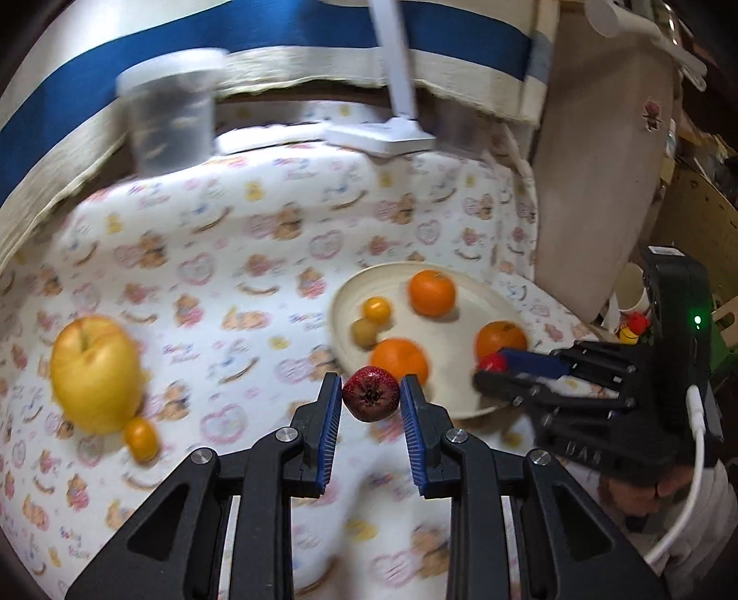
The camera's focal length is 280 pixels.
Q1. Set the gripper width for the small dark red fruit at (370, 394): how wide is it (cm)?
A1. 2.5 cm

Q2. The small dark red fruit at (370, 394) and the small orange fruit at (401, 357): which is further from the camera?
A2. The small orange fruit

